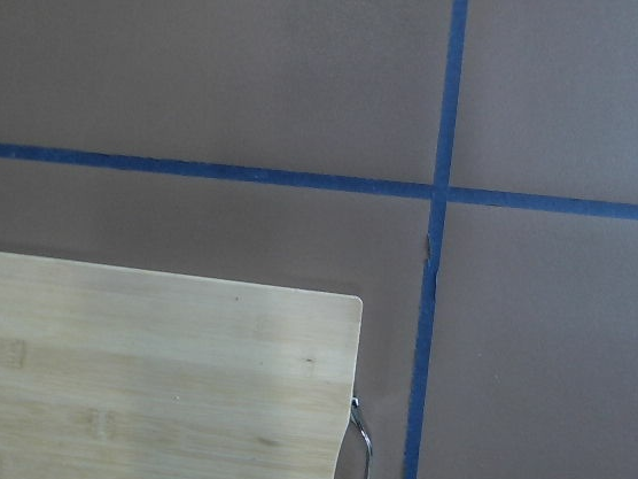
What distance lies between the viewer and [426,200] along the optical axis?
360mm

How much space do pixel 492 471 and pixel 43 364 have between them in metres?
0.306

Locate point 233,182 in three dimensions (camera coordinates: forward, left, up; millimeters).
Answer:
(359, 58, 39)

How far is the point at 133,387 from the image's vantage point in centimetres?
34.1

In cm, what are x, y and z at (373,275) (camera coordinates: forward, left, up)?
(35.8, -3.7, -2.4)

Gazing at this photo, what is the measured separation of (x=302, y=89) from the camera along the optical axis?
1.187 feet

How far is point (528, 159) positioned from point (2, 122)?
360mm

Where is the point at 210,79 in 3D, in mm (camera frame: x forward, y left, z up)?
(362, 74, 109)

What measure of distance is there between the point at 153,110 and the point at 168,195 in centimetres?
5.9

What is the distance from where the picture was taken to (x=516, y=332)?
358mm

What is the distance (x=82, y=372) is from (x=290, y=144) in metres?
0.204

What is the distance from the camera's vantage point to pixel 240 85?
0.362 meters

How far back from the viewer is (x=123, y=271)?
0.346 metres

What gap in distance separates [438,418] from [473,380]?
34 millimetres

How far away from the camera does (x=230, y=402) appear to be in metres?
0.341

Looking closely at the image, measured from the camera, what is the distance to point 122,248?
1.171ft

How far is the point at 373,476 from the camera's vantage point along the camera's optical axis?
1.157ft

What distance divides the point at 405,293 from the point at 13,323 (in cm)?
26.0
